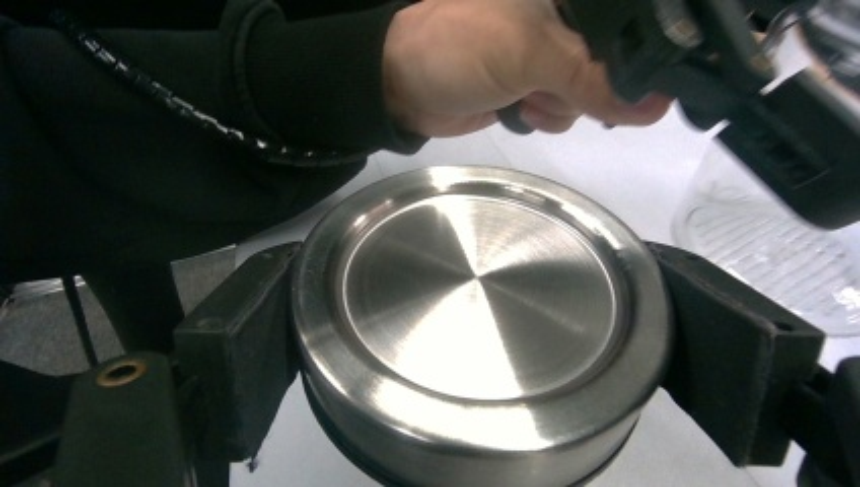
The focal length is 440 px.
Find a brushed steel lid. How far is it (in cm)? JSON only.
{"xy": [481, 315], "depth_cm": 7.5}
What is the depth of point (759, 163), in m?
0.118
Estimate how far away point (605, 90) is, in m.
0.147
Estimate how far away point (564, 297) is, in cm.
7.7
